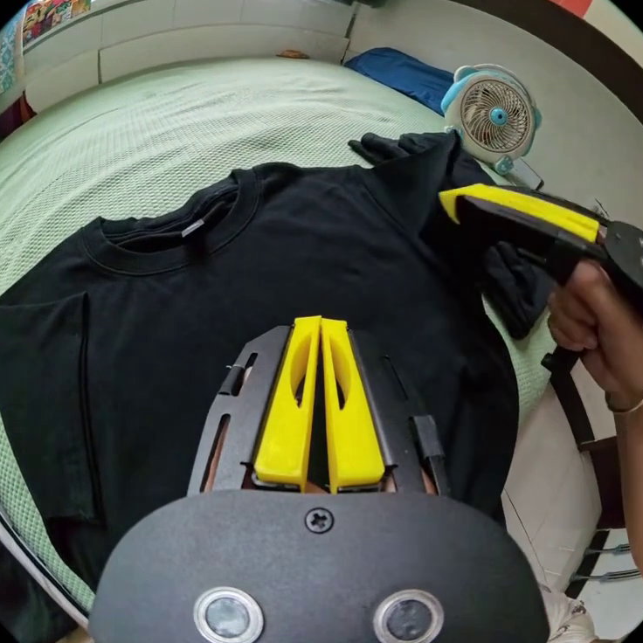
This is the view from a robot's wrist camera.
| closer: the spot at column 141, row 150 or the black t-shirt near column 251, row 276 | The black t-shirt near column 251, row 276. |
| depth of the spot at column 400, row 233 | 30 centimeters. |
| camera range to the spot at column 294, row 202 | 30 centimeters. |
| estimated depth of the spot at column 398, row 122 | 57 centimeters. |
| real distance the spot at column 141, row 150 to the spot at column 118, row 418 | 44 centimeters. |
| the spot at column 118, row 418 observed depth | 16 centimeters. |
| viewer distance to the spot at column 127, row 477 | 14 centimeters. |
